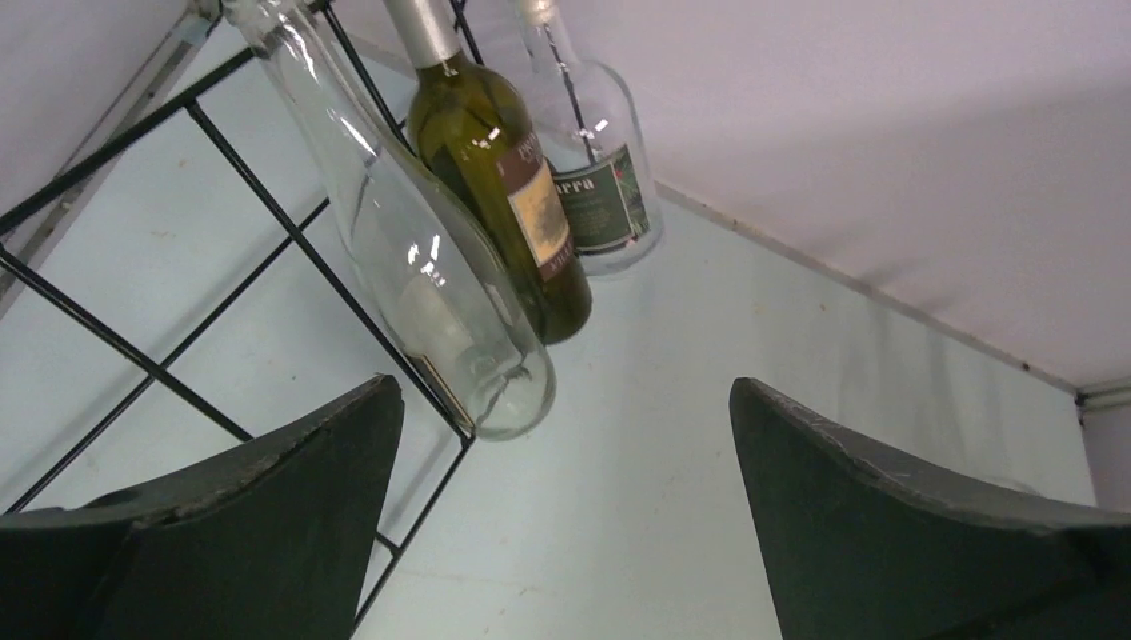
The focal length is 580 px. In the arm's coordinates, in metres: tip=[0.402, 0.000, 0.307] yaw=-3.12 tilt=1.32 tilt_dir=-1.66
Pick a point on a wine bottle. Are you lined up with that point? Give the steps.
Wine bottle: pixel (575, 92)
Where the gripper would land, going straight down: (400, 503)
Gap right in the picture ≈ 0.069 m
Gap up in the picture ≈ 0.258 m
Picture right, in the arm's axes = (cos(yaw), sin(yaw)) = (cos(-3.12), sin(-3.12)) = (-1.000, -0.022)
Picture up, in the arm's axes = (-sin(yaw), cos(yaw)) = (0.022, -1.000)
Move = gap right · picture right + gap up · picture up = 0.069 · (-1.000, -0.022) + 0.258 · (0.022, -1.000) = (-0.063, -0.260) m
Target = tip + move = (0.402, 0.000) + (-0.063, -0.260) = (0.339, -0.260) m
Length of the move = √((-0.063)² + (-0.260)²) = 0.268 m
Lined up (within 0.02 m)? 0.268 ≥ 0.02, so no
